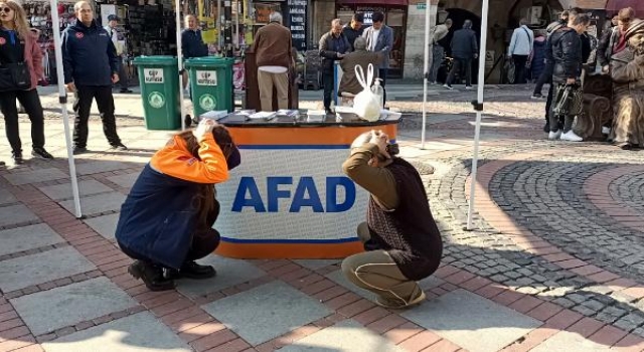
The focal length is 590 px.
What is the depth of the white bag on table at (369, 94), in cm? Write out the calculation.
Edges: (369, 63), (374, 121)
Physical span: about 38.4 cm
Span in pixels = sqrt((374 - 369)^2 + (121 - 63)^2) = 58 px
Depth = focal length * physical span / span in pixels = 590 * 38.4 / 58 = 390.6 cm
